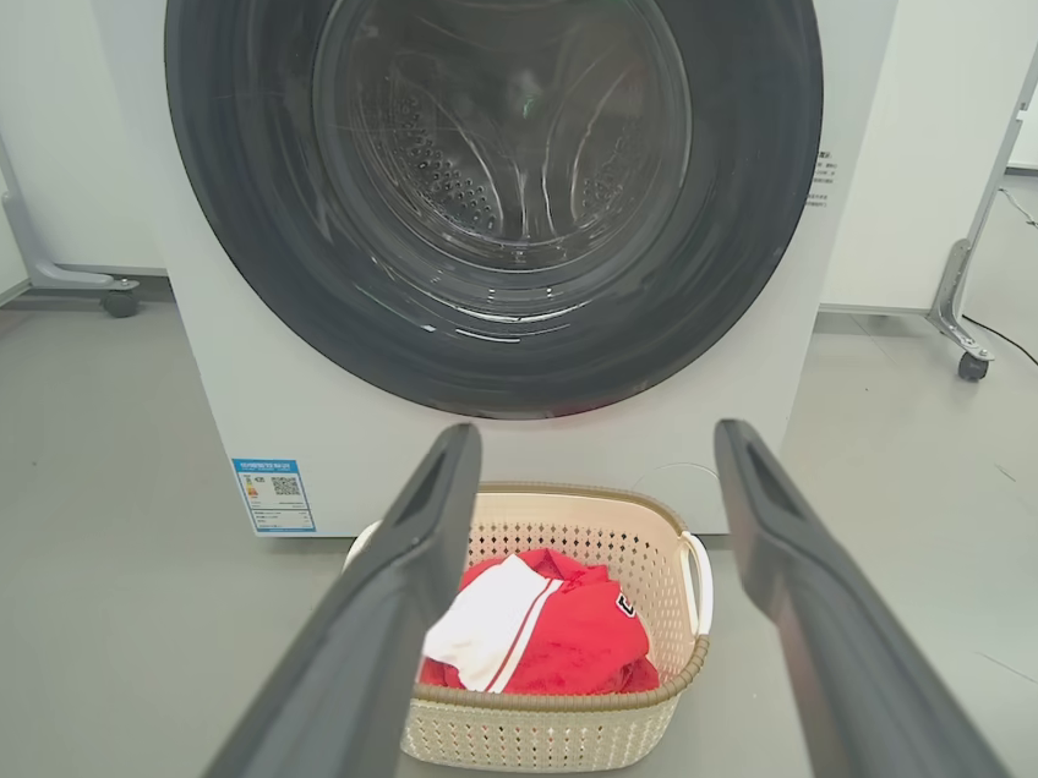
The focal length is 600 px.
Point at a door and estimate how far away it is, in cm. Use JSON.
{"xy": [757, 152], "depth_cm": 47.4}
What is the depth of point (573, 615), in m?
0.520
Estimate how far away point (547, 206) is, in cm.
54.5
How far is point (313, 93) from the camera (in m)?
0.463
